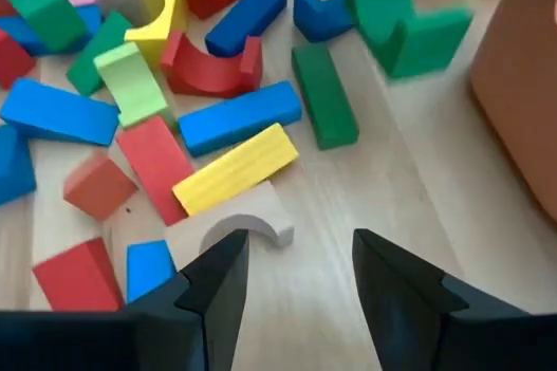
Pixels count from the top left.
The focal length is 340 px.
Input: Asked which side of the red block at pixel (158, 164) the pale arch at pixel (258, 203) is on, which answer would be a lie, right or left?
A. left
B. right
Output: A
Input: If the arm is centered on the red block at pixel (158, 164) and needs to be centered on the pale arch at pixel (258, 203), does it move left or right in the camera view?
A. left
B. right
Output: B
